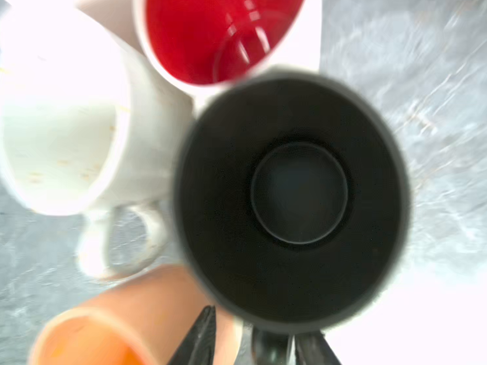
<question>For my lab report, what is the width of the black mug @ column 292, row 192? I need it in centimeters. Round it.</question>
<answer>8 centimeters</answer>
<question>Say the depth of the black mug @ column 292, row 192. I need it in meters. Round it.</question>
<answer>0.16 meters</answer>
